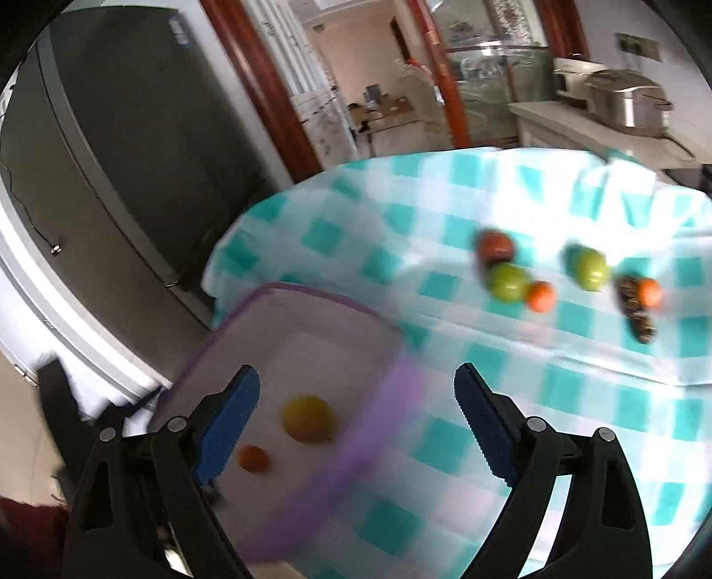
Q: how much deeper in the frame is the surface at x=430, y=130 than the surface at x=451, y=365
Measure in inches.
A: ~64.8 inches
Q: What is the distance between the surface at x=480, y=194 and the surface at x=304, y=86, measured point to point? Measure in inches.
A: ~71.8 inches
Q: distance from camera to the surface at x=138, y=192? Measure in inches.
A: ~17.7 inches
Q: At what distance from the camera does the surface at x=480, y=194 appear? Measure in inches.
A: ~16.1 inches
